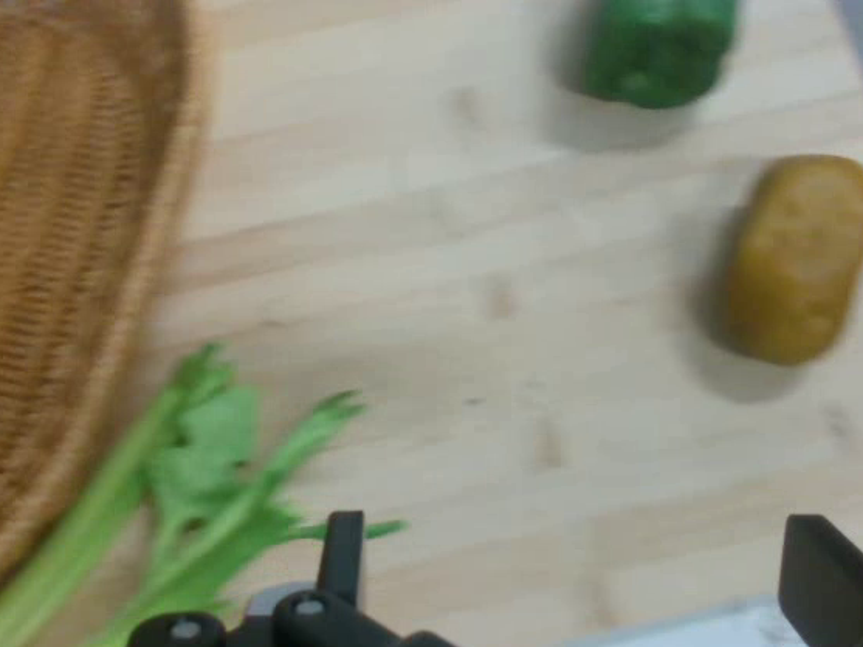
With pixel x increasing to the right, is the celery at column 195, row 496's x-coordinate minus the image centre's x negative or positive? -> negative
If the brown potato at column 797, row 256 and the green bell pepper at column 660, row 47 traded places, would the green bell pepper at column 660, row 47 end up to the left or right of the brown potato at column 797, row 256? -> right
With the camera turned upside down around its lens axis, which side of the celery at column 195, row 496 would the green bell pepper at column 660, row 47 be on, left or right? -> left
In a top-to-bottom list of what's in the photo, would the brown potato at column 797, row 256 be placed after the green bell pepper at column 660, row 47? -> yes
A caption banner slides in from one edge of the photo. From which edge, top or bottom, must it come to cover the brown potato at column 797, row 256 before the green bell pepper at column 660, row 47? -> bottom
